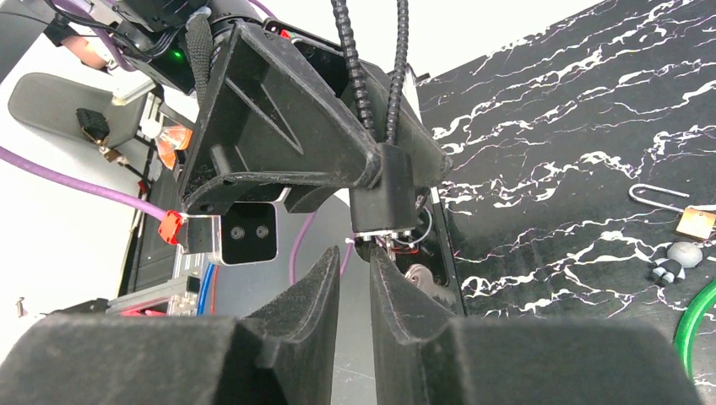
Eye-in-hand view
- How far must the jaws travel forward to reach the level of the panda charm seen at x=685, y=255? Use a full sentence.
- In the pointing direction, the distance still to close between the jaws and the panda charm seen at x=685, y=255 is 11.5 centimeters.
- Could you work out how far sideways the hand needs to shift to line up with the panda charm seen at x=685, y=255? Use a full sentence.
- The sideways correction needed to align the end effector with the panda charm seen at x=685, y=255 is 34.0 centimeters right.
